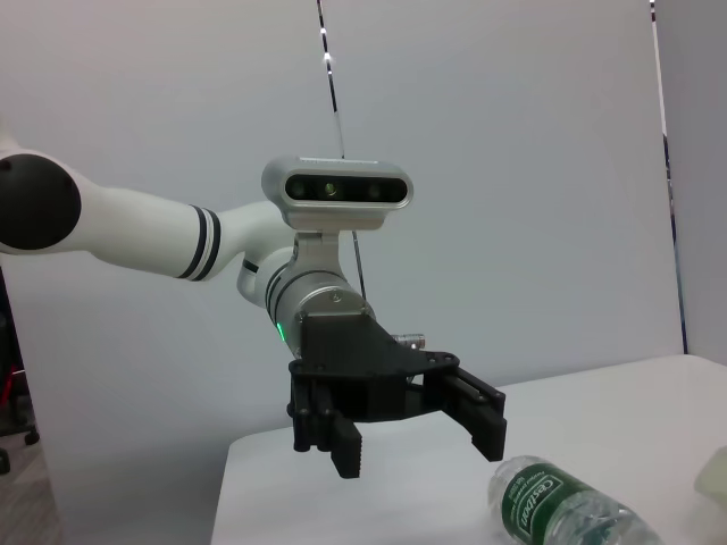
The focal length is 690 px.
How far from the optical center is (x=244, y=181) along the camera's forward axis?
840mm

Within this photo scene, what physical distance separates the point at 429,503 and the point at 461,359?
0.322 metres

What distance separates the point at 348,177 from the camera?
0.441 m

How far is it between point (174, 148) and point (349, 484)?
0.443 m

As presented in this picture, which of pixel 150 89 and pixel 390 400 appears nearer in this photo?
pixel 390 400

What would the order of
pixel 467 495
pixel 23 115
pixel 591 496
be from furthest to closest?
pixel 23 115 > pixel 467 495 > pixel 591 496

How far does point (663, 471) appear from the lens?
23.38 inches

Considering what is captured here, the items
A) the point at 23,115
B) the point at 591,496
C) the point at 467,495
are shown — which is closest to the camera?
the point at 591,496

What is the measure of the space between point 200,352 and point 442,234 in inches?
13.32

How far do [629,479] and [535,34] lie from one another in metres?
0.537

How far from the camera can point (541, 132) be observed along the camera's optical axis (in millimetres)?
868

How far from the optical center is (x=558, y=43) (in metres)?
0.855

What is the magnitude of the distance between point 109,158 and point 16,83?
13.0 cm

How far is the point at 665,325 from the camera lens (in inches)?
36.14

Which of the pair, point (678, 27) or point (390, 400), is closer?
point (390, 400)

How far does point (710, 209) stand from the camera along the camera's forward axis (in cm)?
81.6

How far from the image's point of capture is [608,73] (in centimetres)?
86.5

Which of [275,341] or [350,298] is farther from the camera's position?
[275,341]

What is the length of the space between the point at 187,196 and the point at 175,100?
0.373 feet

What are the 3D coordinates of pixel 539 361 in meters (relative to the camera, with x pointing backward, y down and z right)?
(-0.909, 0.115, 0.221)

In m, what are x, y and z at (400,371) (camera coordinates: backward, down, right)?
(-0.387, 0.055, 0.016)

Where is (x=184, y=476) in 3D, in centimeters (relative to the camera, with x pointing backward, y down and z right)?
(-87.6, 25.5, -23.6)

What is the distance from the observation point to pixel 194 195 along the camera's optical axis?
2.740ft
